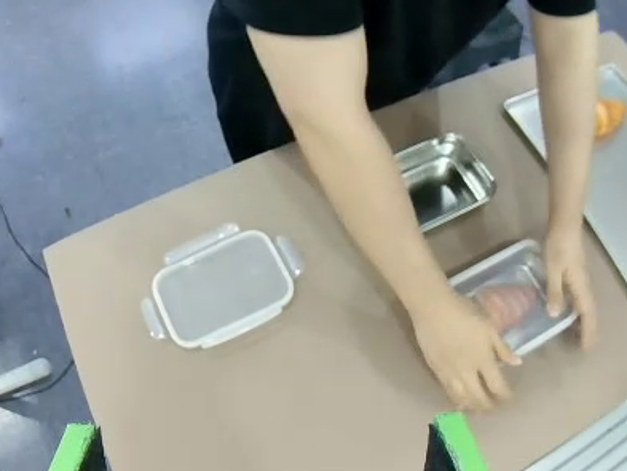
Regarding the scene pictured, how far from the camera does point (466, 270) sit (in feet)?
2.728

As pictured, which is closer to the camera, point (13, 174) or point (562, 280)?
point (562, 280)

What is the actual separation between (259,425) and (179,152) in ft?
4.683

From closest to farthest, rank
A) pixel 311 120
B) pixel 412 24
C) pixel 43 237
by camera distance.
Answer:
pixel 311 120 < pixel 412 24 < pixel 43 237

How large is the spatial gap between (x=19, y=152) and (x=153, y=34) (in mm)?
737

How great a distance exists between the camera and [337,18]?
562mm

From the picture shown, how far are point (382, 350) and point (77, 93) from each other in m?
1.834

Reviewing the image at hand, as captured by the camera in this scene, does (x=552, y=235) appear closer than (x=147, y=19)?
Yes

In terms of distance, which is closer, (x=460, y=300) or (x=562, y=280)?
(x=460, y=300)

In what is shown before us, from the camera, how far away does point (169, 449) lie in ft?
2.329

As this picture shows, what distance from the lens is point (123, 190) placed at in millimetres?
1917

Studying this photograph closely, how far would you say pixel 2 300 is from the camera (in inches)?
68.28

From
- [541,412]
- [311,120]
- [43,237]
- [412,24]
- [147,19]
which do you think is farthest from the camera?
[147,19]

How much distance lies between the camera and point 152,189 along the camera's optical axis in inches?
75.52

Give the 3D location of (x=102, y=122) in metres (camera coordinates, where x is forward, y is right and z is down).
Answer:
(2.049, -0.783, -0.435)

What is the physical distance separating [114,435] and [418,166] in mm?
602

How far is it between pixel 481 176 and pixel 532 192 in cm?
10.5

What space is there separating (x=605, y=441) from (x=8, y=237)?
6.171ft

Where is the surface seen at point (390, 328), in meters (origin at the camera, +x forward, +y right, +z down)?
(0.791, 0.107, 0.127)

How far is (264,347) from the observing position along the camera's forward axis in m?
0.776

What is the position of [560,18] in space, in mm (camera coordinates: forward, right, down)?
(675, 325, -284)

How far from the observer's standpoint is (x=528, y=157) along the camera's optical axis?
92.4cm

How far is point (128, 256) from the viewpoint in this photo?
0.835 m
